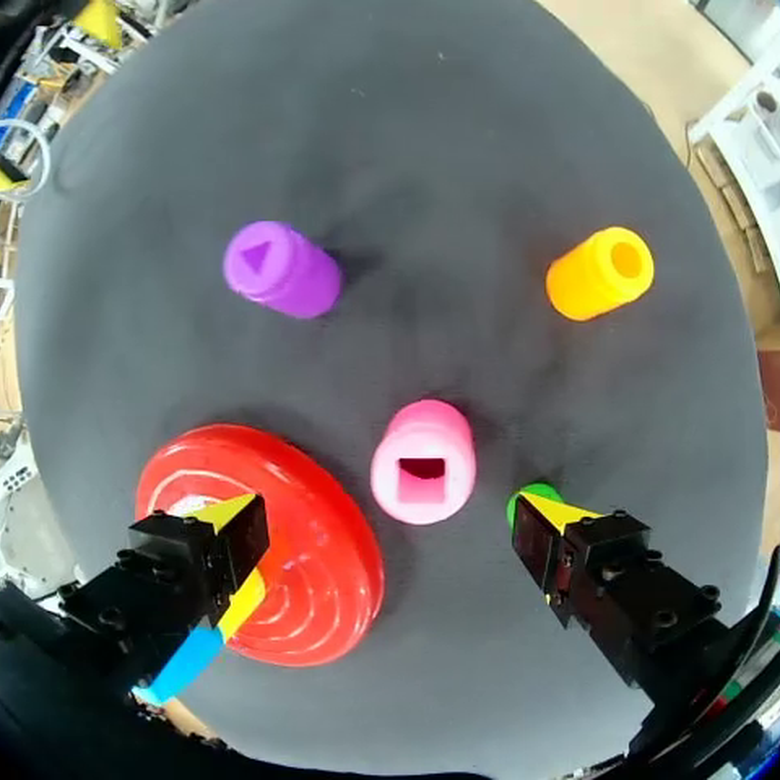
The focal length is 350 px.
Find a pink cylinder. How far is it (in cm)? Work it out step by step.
Pixel: (423, 467)
Endpoints: (372, 462), (475, 462)
Size in the image = 475 - 372 = 103 px
True size ≈ 3.5 cm
Depth = focal length * true size / size in the image = 350 * 3.5 / 103 = 11.9 cm
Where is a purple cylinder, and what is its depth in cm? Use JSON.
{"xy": [270, 267], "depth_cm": 11.6}
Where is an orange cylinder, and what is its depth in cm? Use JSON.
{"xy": [610, 268], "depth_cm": 9.9}
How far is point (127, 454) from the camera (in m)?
0.193
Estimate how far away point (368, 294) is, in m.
0.160
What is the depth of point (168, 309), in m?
0.178
